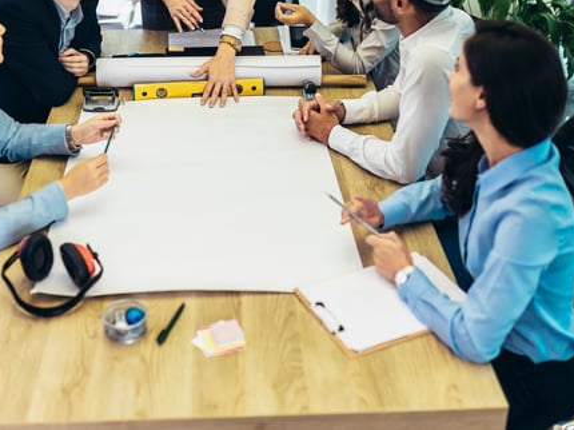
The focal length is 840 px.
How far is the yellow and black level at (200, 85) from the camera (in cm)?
232.4
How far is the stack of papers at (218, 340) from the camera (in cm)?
136.2
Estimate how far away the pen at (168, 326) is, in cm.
138.6
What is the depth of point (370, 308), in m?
1.437
